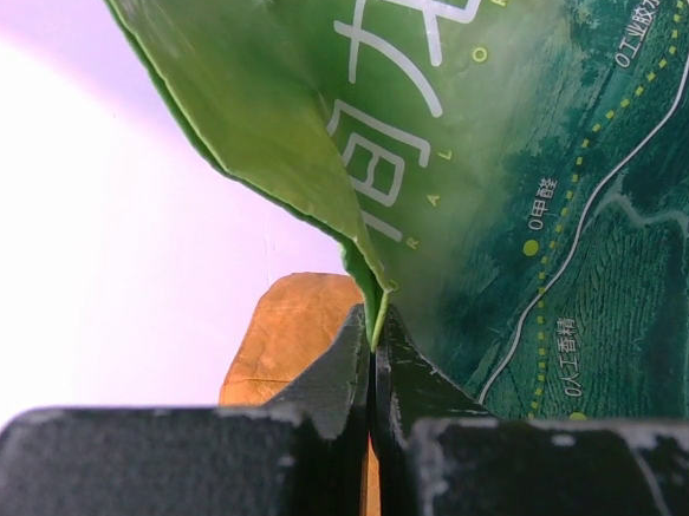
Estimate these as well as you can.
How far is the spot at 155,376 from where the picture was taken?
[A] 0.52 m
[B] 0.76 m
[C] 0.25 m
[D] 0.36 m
A
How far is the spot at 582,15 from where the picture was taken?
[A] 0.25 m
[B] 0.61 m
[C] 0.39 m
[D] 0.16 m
D
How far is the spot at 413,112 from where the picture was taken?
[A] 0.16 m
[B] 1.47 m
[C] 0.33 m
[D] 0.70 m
A
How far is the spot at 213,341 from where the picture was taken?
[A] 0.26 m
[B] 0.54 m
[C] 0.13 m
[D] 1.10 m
B
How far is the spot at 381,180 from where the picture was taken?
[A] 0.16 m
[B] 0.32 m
A
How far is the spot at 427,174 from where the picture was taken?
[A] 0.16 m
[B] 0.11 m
A
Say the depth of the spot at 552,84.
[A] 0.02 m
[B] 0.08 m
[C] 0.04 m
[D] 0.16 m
D
